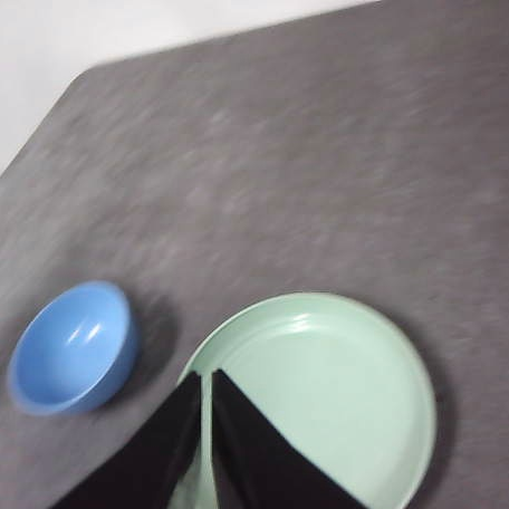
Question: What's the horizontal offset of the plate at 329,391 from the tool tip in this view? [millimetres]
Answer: 94 millimetres right

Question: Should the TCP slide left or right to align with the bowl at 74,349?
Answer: left

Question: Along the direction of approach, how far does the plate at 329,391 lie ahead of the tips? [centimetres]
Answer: about 21.7 centimetres

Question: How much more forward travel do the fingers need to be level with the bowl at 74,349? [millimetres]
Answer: about 356 millimetres

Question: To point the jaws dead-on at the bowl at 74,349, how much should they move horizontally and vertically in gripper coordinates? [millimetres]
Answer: 136 millimetres left, then 201 millimetres down

